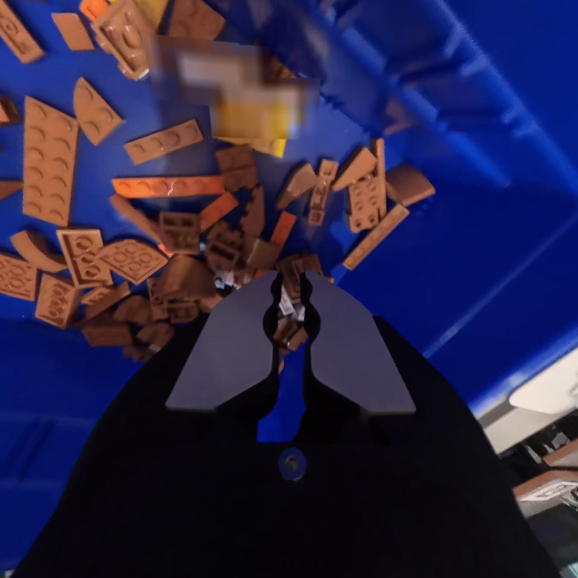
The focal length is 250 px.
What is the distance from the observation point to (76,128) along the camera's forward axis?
0.10 metres

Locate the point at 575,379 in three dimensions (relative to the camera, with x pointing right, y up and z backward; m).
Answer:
(0.382, -0.120, -0.325)

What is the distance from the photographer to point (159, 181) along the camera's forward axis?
0.12 meters

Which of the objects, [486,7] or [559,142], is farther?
[559,142]

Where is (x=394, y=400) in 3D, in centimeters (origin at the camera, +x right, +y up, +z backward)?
(2.8, -3.0, -6.6)

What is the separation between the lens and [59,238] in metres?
0.12

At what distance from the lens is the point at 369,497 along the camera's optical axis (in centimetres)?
4.5

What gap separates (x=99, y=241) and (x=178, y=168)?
0.06 metres

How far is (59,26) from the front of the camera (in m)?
0.09

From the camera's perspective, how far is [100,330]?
155mm

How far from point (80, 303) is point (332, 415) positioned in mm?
161

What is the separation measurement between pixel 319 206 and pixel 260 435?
162 millimetres

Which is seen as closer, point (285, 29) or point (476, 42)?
point (476, 42)

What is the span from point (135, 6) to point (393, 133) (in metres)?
0.10

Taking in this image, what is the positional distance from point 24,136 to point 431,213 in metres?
0.18

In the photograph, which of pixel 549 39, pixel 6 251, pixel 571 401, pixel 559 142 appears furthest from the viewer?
pixel 571 401

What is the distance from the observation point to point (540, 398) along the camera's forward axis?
34.1 centimetres

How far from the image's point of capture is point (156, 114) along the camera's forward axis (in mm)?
106

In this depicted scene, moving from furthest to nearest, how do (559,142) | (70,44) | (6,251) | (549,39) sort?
(6,251) → (70,44) → (559,142) → (549,39)

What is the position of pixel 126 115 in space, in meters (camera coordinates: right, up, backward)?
(-0.067, 0.072, -0.105)

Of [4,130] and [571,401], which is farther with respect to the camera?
[571,401]

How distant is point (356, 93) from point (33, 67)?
11.9 centimetres

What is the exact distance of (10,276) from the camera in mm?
131
